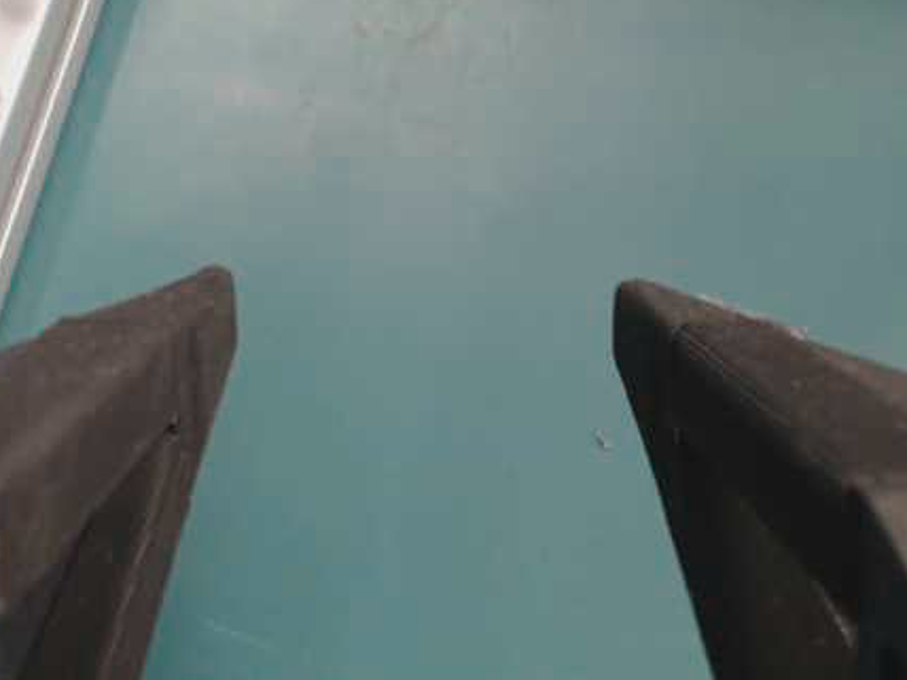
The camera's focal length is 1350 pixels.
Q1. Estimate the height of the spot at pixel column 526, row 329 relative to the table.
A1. Its height is 0.0 centimetres.

